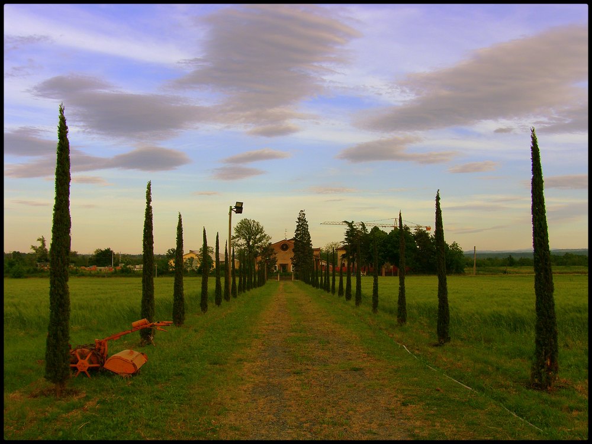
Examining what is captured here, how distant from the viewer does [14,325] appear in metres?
17.9

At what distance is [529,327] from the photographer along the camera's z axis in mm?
17656

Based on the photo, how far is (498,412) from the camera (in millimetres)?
7926

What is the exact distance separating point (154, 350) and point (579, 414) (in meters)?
10.7

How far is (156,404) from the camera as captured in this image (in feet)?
27.3

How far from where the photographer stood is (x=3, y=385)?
853 centimetres

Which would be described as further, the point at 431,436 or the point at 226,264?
the point at 226,264

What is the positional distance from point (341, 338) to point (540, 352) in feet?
24.4

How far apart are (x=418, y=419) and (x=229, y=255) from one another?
35112mm

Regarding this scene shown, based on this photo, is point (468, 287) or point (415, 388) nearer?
point (415, 388)

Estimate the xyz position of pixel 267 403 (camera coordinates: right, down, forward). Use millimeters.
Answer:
(-500, 3225, 8523)

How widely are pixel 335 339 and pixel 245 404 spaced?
27.1ft

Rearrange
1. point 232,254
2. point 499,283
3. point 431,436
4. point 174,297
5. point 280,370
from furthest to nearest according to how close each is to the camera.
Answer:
point 499,283
point 232,254
point 174,297
point 280,370
point 431,436

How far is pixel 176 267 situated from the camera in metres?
21.0

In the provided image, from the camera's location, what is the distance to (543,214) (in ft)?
34.6

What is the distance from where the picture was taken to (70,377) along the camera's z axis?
1006cm

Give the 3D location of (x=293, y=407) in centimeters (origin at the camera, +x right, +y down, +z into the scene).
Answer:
(-4, 319, 828)

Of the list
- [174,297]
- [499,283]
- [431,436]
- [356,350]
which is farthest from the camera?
[499,283]

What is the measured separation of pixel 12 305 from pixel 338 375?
17814mm

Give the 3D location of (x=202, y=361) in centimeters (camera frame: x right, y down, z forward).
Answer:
(-238, 356, 1223)

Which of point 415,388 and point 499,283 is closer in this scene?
point 415,388

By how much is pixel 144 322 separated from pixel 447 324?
31.2 feet

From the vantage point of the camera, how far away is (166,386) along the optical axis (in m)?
9.64
